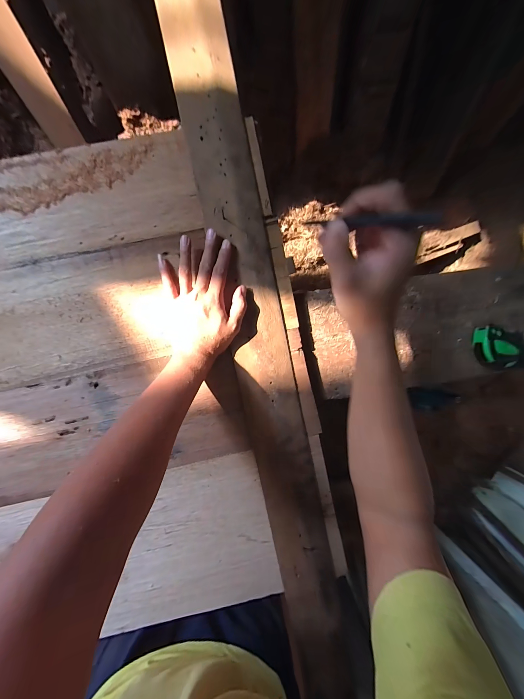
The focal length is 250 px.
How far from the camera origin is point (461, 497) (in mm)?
1313

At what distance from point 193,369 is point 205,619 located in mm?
505

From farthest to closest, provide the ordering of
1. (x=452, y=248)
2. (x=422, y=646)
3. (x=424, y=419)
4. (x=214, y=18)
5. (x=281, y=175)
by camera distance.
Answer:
(x=424, y=419) > (x=452, y=248) > (x=281, y=175) > (x=214, y=18) > (x=422, y=646)

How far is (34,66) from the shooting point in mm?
428

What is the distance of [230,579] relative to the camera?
0.452 metres

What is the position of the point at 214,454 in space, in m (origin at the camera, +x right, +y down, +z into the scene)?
(-0.083, 0.183, 0.436)

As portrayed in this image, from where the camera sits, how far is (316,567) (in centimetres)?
44.5

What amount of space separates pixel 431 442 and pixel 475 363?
1.095m

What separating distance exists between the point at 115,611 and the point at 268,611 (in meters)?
0.283

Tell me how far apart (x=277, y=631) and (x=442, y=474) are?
4.192 feet

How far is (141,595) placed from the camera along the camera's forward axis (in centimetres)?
44.7

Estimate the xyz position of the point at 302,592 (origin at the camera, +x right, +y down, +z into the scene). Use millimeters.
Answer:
(72, 431, 442)

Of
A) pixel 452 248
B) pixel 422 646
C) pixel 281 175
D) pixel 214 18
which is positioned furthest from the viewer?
pixel 452 248

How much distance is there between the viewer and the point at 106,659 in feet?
1.390

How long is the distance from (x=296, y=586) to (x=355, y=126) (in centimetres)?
103.1

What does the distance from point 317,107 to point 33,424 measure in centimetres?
90.5

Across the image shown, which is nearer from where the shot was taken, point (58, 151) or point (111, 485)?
point (111, 485)

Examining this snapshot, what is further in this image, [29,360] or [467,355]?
[467,355]

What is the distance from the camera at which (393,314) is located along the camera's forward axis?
257 millimetres

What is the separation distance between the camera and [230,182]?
1.267 ft

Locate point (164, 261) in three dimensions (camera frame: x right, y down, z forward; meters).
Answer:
(-0.155, -0.140, 0.398)

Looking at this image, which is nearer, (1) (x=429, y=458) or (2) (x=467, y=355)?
(2) (x=467, y=355)

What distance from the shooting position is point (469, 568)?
3.296ft
